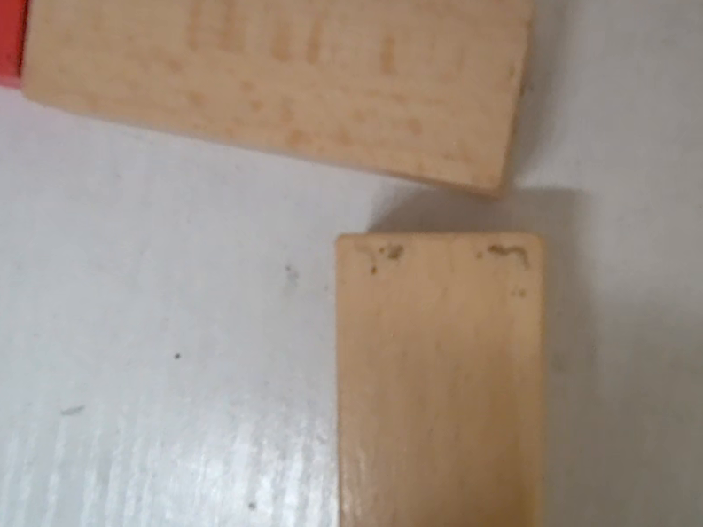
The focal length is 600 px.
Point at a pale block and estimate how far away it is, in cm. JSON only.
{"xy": [285, 53], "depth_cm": 8.5}
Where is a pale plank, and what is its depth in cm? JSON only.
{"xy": [440, 421], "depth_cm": 8.1}
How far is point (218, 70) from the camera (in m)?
0.086
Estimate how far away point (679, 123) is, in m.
0.091
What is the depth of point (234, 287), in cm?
10.2
